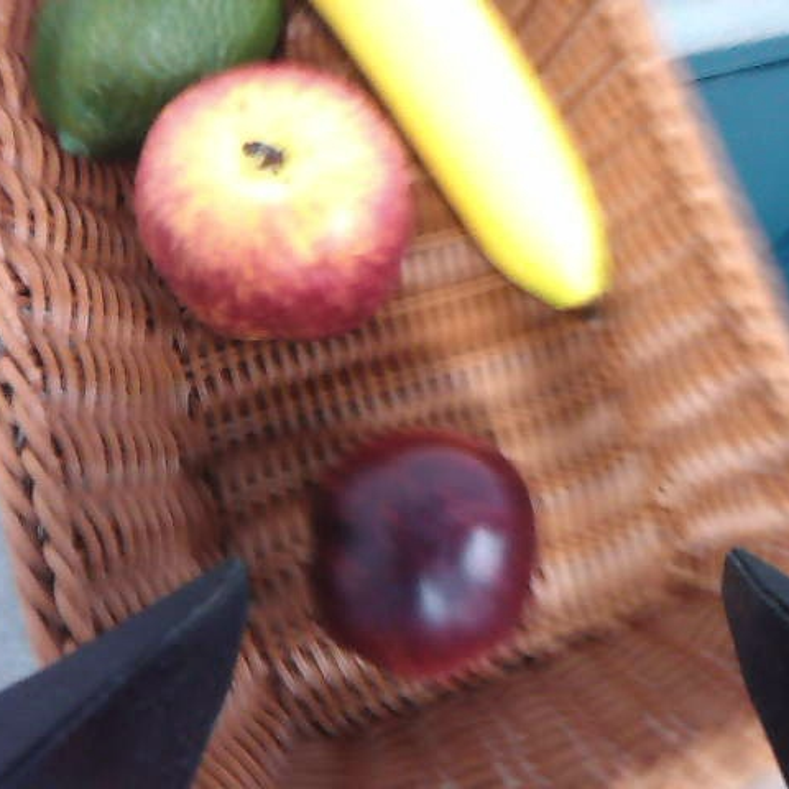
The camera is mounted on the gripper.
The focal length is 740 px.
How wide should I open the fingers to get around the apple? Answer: 2.7 in.
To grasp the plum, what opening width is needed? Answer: 2.1 in.
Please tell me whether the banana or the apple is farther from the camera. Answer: The banana.
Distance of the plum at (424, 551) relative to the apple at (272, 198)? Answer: 3.5 in.
